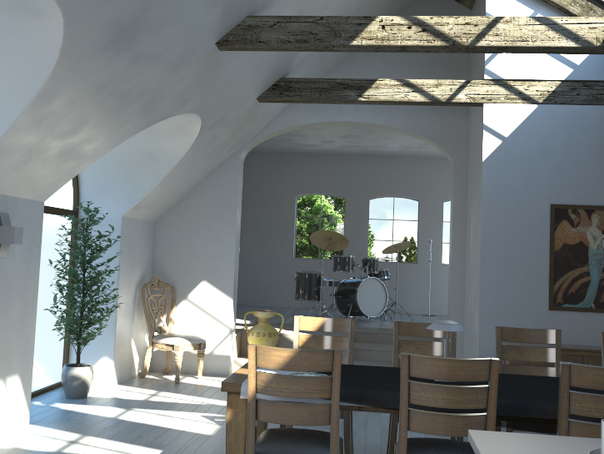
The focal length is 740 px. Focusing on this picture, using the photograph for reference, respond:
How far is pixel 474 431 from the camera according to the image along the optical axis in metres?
2.54

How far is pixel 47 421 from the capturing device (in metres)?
6.17

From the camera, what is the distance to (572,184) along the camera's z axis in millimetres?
7367

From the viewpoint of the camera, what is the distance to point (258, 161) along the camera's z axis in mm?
14255

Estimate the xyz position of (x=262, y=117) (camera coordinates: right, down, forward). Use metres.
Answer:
(-0.45, -1.27, 8.53)

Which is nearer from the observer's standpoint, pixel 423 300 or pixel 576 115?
pixel 576 115

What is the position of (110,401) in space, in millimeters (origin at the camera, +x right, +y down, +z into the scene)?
(-1840, 1666, 7136)

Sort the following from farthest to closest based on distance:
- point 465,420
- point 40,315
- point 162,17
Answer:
1. point 40,315
2. point 162,17
3. point 465,420

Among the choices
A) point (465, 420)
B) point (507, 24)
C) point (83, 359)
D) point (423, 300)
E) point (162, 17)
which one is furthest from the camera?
point (423, 300)

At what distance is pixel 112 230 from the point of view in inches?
313

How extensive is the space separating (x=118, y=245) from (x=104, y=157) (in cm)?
96

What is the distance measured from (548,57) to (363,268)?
5.37 m

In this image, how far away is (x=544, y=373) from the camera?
212 inches

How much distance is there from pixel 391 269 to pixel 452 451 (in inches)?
401

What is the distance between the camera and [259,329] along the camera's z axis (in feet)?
30.3

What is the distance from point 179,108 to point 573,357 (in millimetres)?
4287

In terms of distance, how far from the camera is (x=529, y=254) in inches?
291

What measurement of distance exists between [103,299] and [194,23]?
3.29 m

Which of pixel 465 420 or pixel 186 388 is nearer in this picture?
pixel 465 420

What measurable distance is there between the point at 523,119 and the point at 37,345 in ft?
17.4

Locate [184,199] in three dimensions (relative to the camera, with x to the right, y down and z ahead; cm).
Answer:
(-145, -33, 907)

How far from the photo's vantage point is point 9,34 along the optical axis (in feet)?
13.8

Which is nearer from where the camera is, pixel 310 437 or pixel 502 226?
pixel 310 437
